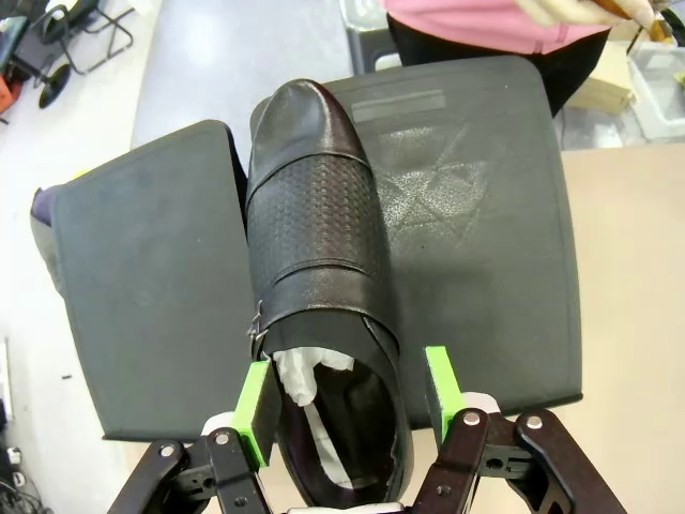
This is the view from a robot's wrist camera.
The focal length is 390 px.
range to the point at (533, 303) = 240 mm.
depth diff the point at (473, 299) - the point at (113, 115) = -1476 mm.
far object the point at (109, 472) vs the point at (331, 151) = The point at (109, 472).
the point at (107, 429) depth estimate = 310 mm.
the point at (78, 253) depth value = 299 mm.
